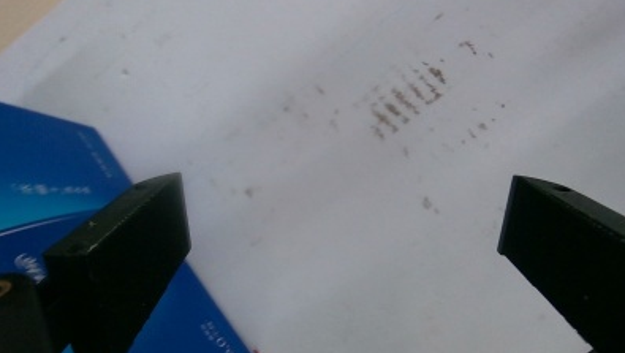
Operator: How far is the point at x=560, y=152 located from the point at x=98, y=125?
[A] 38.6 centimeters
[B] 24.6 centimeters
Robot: [A] 38.6 centimeters
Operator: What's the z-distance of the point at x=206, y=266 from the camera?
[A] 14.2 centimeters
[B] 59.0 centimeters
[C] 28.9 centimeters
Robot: [C] 28.9 centimeters
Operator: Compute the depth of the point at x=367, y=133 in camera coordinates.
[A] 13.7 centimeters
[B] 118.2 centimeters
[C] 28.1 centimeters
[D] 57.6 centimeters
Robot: [C] 28.1 centimeters
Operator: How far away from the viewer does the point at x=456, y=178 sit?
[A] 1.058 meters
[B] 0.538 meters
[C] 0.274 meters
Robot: [C] 0.274 meters
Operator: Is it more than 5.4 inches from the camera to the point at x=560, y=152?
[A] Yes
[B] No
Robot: [A] Yes
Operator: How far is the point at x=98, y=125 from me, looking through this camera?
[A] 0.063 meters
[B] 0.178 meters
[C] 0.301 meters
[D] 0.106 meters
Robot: [C] 0.301 meters
